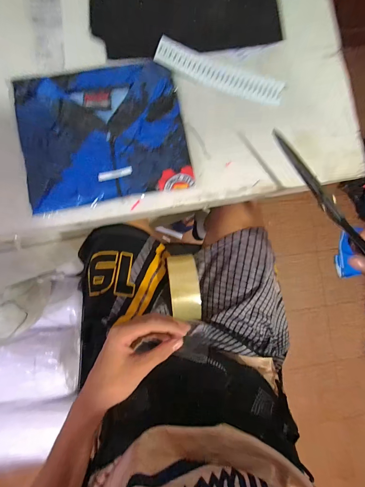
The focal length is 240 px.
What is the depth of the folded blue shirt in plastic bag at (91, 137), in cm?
34.0
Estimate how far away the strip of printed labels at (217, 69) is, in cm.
37.3
